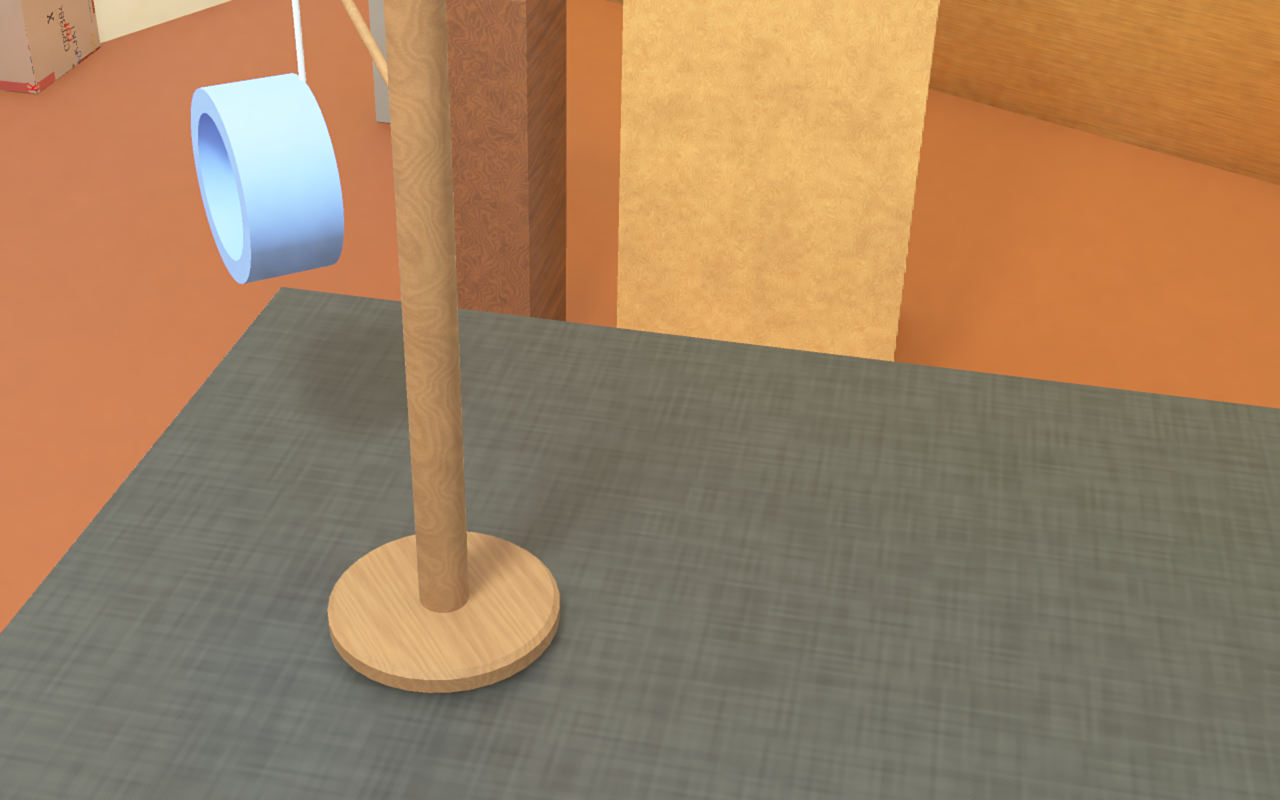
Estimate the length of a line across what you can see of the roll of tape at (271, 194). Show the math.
True size ≈ 9.8 cm
Endpoints: (248, 80), (287, 274)
Size in the image = √((287 − 248)² + (274 − 80)²) = 198 px
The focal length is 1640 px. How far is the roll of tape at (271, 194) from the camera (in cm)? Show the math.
Distance = focal length × true size ÷ size in the image = 1640 × 9.8 ÷ 198 = 81.2 cm
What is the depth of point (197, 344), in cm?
235.0
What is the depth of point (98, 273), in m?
2.522
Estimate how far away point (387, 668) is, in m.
0.775
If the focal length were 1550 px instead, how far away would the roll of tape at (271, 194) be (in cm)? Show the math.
Distance = focal length × true size ÷ size in the image = 1550 × 9.8 ÷ 198 = 76.7 cm
